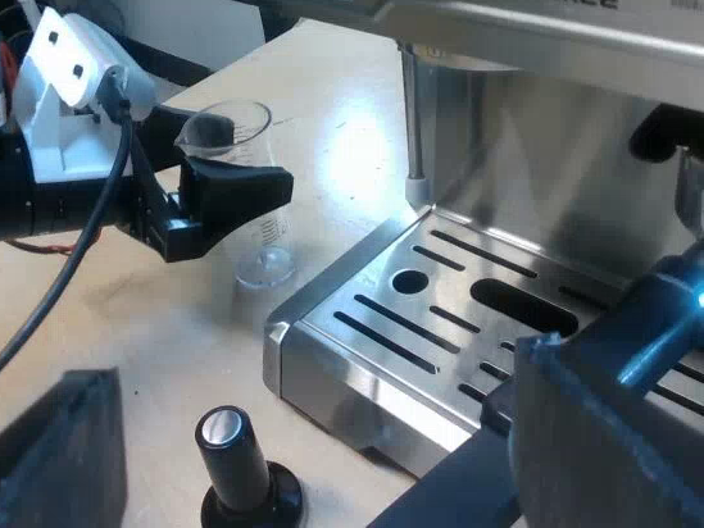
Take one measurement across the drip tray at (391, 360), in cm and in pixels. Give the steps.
Actual size ≈ 13.8 cm
Edges: (319, 423), (512, 245)
Apparent size = √((512 - 319)² + (423 - 245)²) = 263 px
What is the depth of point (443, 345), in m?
0.371
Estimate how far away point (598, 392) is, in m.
0.093
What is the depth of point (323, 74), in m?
0.734
